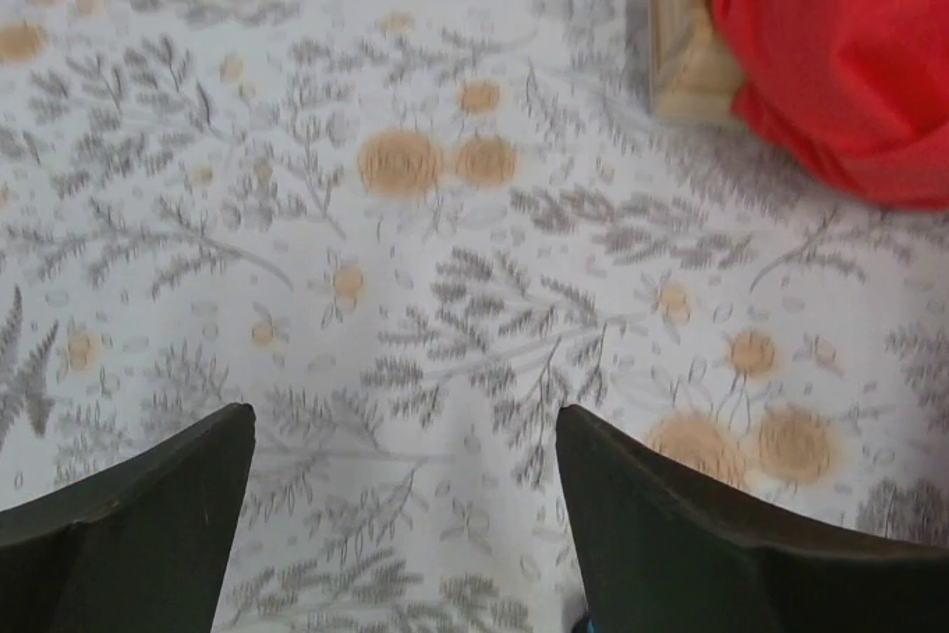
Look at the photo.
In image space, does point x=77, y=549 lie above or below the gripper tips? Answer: below
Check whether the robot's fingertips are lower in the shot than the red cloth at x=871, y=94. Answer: yes
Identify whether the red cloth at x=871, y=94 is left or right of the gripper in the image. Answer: right
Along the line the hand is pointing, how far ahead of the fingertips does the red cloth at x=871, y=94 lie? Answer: 11.7 centimetres
